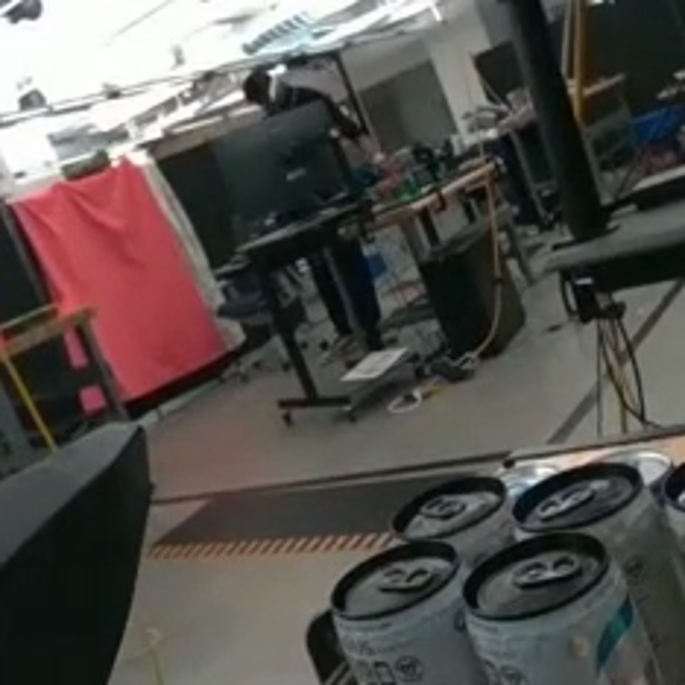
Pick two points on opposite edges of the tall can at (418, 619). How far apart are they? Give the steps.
Real size ≈ 4.7 cm
Edges: (336, 635), (463, 611)
Size in the image = √((463 - 336)² + (635 - 611)²) = 129 px
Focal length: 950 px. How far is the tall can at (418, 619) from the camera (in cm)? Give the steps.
Distance = focal length · real size / size in the image = 950 · 4.7 / 129 = 34.6 cm
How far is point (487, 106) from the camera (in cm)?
528.5
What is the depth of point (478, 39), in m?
5.28
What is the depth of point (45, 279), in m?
5.11
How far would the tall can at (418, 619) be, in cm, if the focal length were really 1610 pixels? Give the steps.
Distance = focal length · real size / size in the image = 1610 · 4.7 / 129 = 58.7 cm
